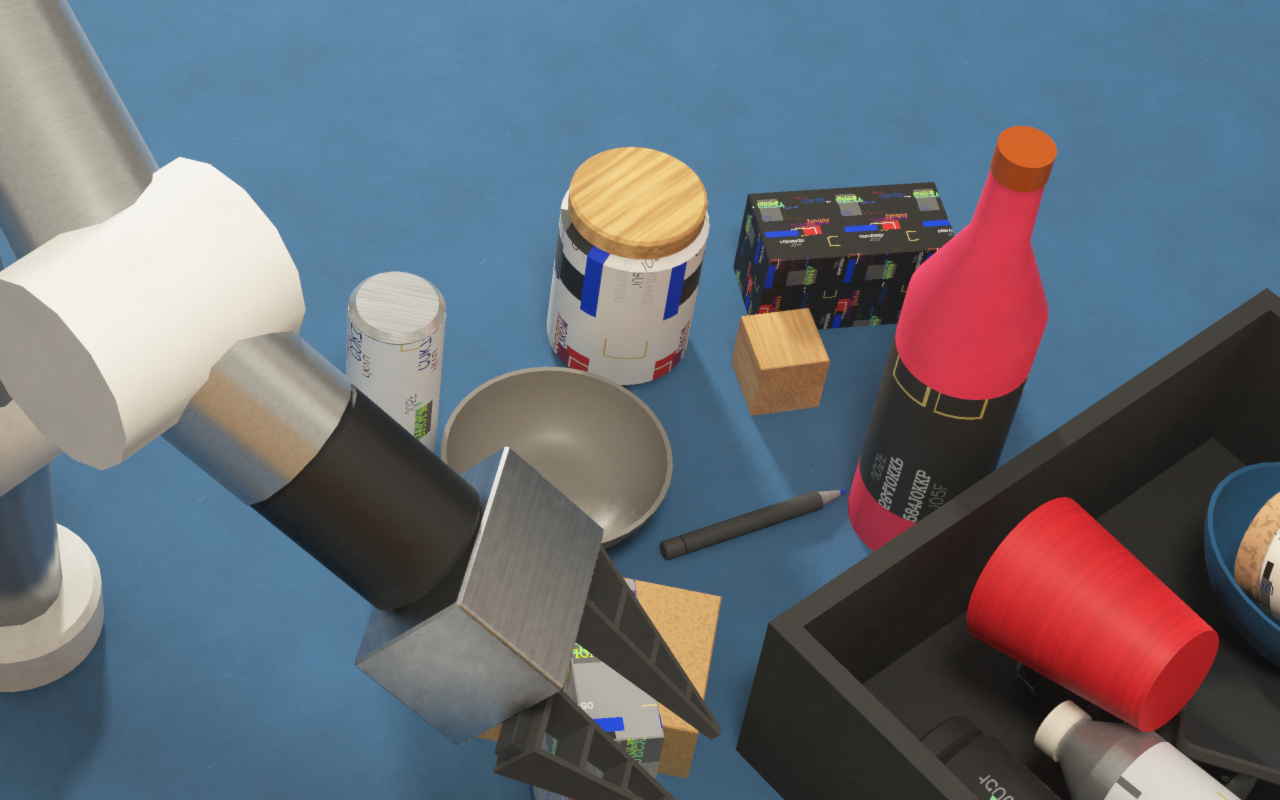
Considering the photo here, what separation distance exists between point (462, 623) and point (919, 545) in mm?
499

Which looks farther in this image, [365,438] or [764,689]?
[764,689]

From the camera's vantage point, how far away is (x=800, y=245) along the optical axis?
1516 mm

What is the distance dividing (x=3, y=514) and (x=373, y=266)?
374 mm

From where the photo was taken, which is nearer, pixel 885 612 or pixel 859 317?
pixel 885 612

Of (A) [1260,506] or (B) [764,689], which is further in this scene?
(A) [1260,506]

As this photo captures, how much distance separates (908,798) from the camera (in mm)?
1240

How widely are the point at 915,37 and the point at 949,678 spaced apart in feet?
1.777

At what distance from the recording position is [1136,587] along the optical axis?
126.8 centimetres

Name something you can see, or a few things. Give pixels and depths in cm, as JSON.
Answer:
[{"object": "can", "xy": [398, 348], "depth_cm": 134.9}, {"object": "cube", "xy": [780, 361], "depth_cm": 148.6}]

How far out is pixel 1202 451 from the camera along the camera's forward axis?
60.26 inches

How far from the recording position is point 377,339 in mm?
1347

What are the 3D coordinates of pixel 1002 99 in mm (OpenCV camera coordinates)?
(249, -207, 1723)

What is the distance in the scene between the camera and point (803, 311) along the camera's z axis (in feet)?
4.967

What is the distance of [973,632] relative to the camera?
1315mm

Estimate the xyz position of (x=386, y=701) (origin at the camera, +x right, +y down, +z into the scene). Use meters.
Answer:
(-0.137, 0.163, 1.353)

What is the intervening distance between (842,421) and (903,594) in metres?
0.201

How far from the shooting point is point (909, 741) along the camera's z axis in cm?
123.0
